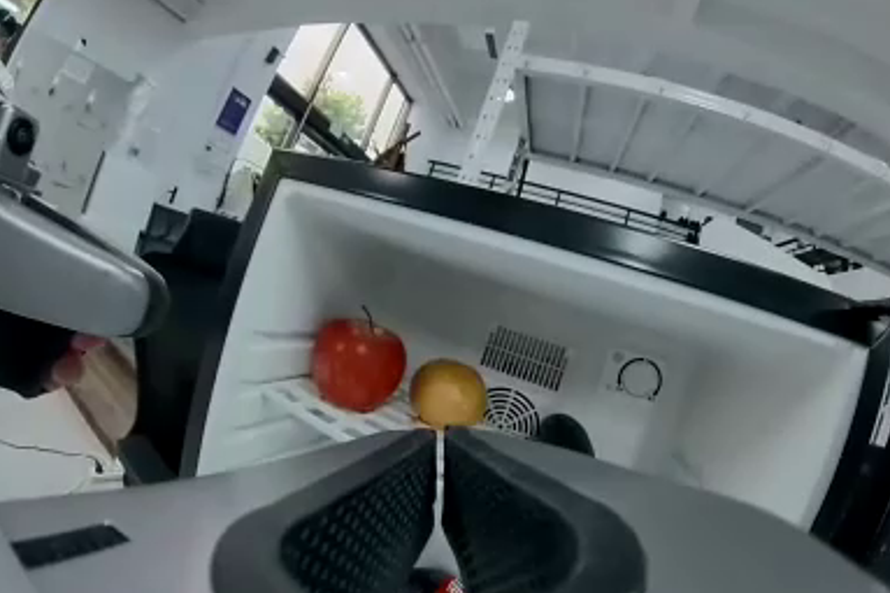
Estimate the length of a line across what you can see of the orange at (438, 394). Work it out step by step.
Actual span: about 6.3 cm
Opposite edges: (410, 394), (486, 394)
Span in the image = 486 - 410 = 76 px
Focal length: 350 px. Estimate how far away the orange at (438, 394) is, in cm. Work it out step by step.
Depth = focal length * actual span / span in the image = 350 * 6.3 / 76 = 29.0 cm
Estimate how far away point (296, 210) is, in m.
0.241
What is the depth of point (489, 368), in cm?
36.8
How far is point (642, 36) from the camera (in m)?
1.403
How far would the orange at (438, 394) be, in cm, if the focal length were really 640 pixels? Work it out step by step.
Depth = focal length * actual span / span in the image = 640 * 6.3 / 76 = 53.1 cm
